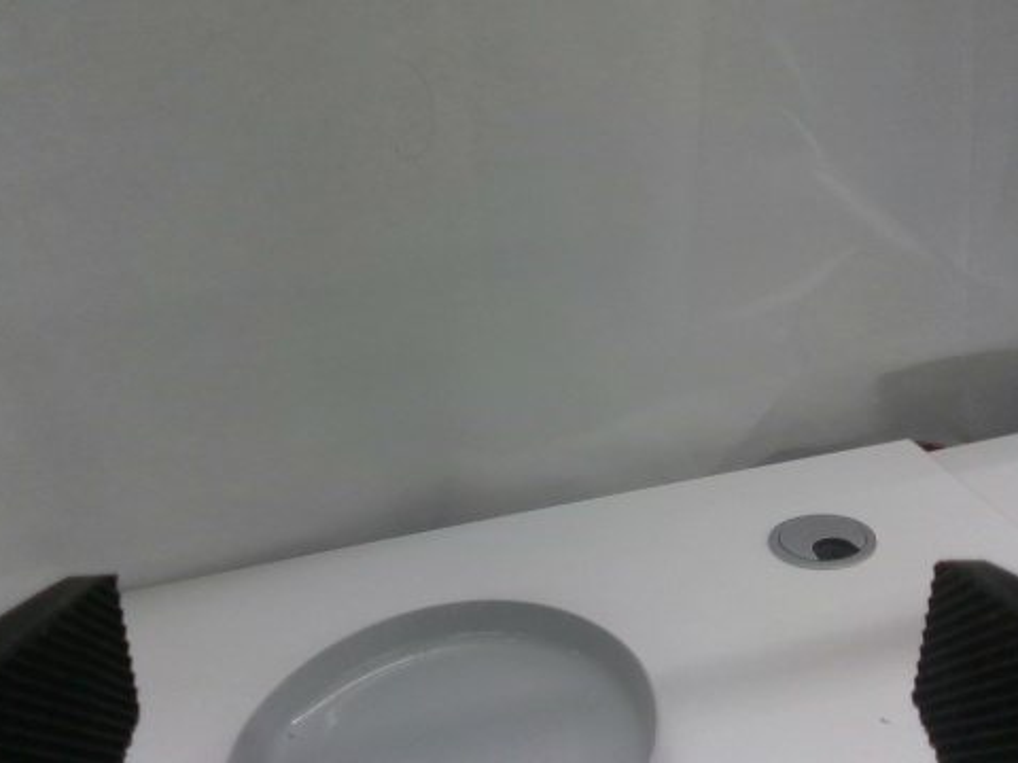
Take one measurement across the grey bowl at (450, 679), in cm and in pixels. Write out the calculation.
Physical span: about 17.6 cm
Opposite edges: (283, 681), (650, 681)
Apparent span = 650 - 283 = 367 px
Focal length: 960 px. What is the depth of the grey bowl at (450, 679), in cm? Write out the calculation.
Distance = focal length * physical span / apparent span = 960 * 17.6 / 367 = 46.0 cm
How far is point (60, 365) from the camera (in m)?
0.570
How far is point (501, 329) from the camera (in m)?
0.607
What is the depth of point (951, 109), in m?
0.617
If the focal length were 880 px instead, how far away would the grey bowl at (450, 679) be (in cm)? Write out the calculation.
Distance = focal length * physical span / apparent span = 880 * 17.6 / 367 = 42.2 cm
